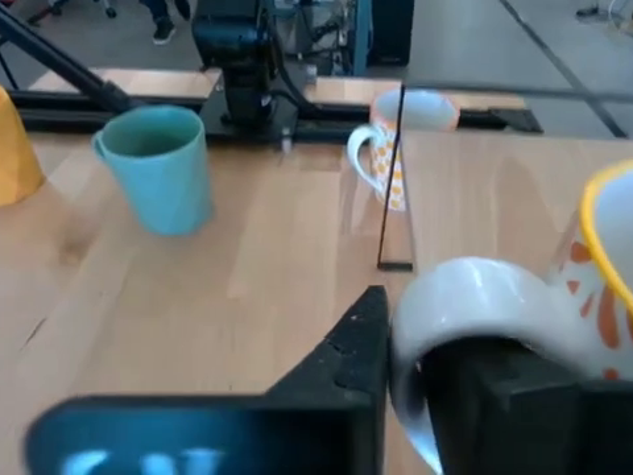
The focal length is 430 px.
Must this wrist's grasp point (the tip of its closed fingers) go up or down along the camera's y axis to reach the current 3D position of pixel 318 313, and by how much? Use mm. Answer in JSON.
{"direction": "down", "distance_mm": 45}

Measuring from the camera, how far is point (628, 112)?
2.233 m

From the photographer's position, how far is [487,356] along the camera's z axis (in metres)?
0.068

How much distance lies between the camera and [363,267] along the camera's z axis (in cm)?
40.2

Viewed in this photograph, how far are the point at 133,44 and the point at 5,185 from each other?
2.905 m

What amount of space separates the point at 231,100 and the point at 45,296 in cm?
28.8

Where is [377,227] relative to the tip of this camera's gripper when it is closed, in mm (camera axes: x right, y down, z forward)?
(44, -29, 333)

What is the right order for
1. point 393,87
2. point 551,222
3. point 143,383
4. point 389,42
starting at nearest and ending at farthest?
point 551,222 → point 143,383 → point 393,87 → point 389,42

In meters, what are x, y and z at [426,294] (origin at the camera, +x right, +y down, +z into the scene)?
(0.021, 0.011, 0.080)

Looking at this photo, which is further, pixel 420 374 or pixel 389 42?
pixel 389 42

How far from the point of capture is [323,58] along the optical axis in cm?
228.3

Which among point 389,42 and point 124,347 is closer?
point 124,347

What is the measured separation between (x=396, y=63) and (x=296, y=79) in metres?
2.246

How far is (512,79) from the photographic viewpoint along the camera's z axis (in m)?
2.510

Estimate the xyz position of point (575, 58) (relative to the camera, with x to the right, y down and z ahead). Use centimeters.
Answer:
(174.8, -120.6, 274.8)

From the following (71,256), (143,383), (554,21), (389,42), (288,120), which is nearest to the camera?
(143,383)

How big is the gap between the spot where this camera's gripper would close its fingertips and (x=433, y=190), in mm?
156

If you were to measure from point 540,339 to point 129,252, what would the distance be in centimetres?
41.1

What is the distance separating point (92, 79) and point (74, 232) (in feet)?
0.674

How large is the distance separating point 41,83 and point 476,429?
2.598 ft

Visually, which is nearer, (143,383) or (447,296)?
(447,296)

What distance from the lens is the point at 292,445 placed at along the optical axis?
0.036 meters

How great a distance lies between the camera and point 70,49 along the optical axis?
2.877 meters

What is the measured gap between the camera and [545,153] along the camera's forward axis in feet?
0.898

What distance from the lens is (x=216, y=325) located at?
0.360 m

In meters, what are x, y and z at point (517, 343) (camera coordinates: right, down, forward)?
(0.035, 0.018, 0.071)

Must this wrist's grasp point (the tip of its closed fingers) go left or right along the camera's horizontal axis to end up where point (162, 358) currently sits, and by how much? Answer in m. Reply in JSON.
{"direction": "left", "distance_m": 0.136}
